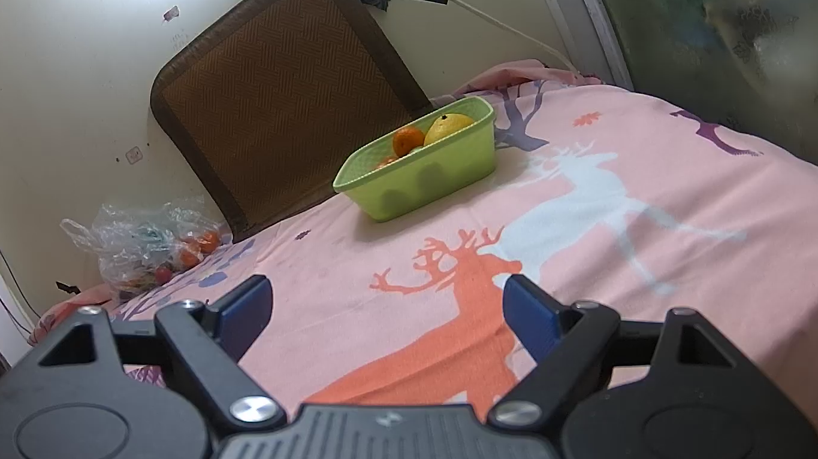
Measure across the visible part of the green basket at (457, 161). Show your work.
Physical size ≈ 15.0 cm
Edges: (348, 196), (492, 128)
Apparent size = √((492 − 348)² + (196 − 128)²) = 159 px
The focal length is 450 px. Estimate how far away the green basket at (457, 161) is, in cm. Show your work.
Distance = focal length × physical size ÷ apparent size = 450 × 15.0 ÷ 159 = 42.5 cm
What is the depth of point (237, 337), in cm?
10.9
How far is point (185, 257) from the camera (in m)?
0.68
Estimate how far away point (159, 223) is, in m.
0.71
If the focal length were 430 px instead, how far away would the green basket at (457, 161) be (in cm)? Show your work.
Distance = focal length × physical size ÷ apparent size = 430 × 15.0 ÷ 159 = 40.6 cm
